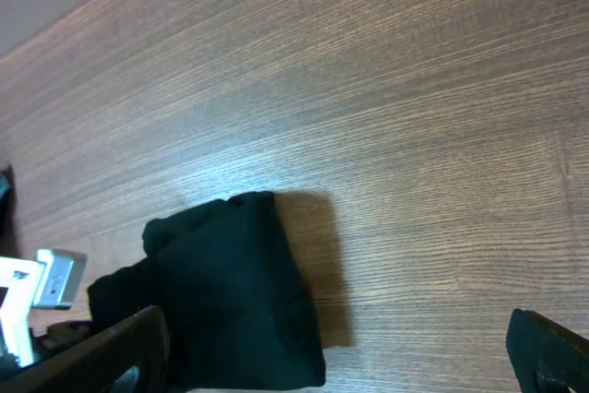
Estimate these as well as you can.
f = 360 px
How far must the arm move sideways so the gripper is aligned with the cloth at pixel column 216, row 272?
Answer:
Left: 102 mm.
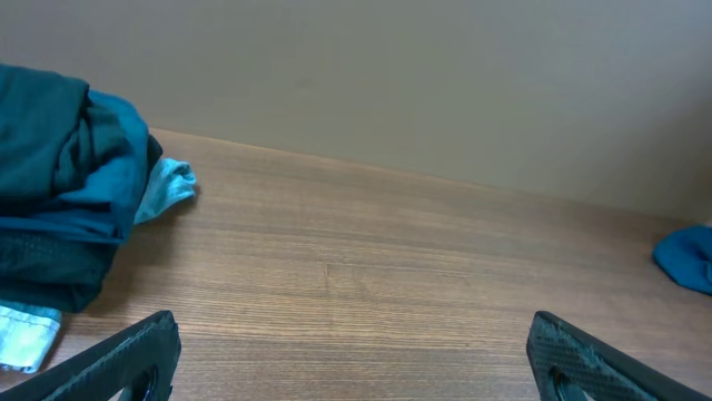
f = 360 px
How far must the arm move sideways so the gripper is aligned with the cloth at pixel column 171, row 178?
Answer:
Left: 202 mm.
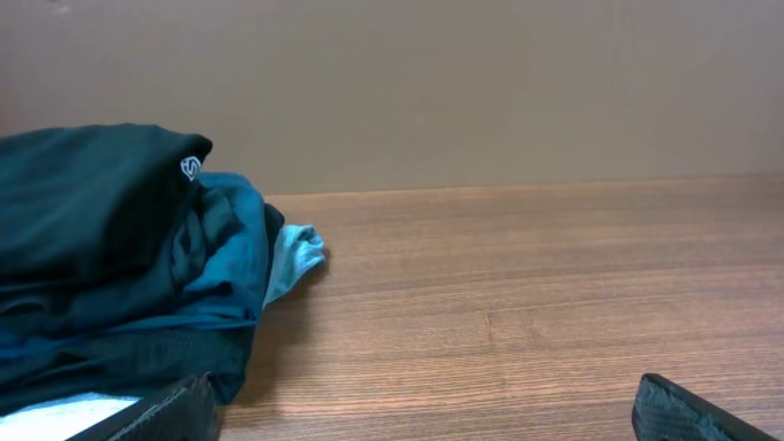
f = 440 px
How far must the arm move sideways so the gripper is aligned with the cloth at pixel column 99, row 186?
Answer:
Left: 215 mm.
